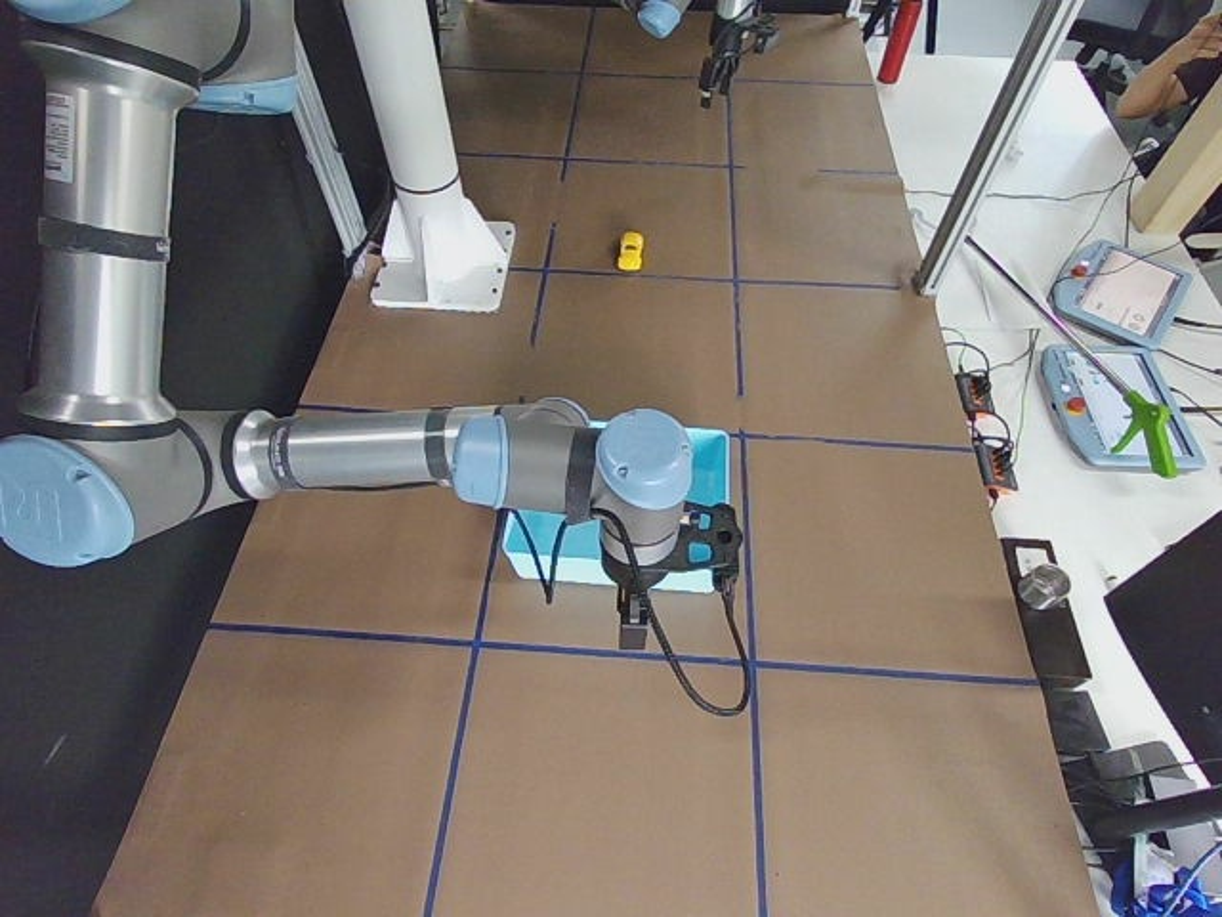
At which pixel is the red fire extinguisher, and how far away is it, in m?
(904, 27), 2.003 m
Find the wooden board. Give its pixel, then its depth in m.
(1186, 172), 1.600 m
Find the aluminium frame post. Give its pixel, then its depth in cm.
(993, 151), 117.4 cm
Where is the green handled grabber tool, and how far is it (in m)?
(1152, 417), 1.242 m
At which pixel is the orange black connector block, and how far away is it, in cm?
(995, 457), 128.6 cm
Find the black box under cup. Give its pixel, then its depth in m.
(1054, 644), 1.060 m
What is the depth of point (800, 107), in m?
1.86
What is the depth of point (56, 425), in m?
0.56
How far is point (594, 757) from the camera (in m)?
0.94
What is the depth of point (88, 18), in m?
0.50
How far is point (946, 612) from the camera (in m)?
1.05
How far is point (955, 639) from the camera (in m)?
1.03
